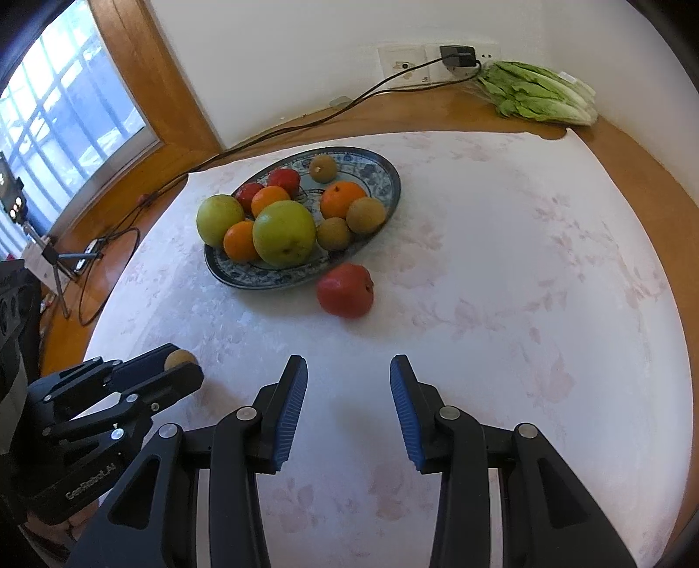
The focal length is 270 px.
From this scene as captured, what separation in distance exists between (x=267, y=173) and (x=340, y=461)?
0.891ft

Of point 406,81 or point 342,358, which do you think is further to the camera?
point 406,81

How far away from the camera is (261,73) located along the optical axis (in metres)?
0.330

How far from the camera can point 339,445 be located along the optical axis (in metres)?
0.124

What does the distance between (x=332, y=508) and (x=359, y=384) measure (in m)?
0.071

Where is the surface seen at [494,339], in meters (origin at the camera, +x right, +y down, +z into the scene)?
(0.080, 0.025, 0.132)

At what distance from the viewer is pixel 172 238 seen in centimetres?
27.8

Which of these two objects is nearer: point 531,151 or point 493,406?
point 493,406

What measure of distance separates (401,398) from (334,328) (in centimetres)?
7.3

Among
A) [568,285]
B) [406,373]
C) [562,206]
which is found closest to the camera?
[406,373]

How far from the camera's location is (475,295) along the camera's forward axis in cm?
14.9

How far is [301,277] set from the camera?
6.80 inches

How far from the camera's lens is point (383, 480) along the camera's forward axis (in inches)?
4.29

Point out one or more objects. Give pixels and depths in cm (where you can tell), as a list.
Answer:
- black cable (271, 130)
- window (65, 127)
- pale floral cloth (502, 244): 16.2 cm
- white tabletop (502, 271): 15.2 cm

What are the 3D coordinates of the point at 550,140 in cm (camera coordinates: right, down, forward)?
(25.3, -19.3, 22.7)

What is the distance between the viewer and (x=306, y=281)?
0.164 meters

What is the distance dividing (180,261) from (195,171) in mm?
287

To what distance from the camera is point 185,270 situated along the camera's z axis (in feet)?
0.766
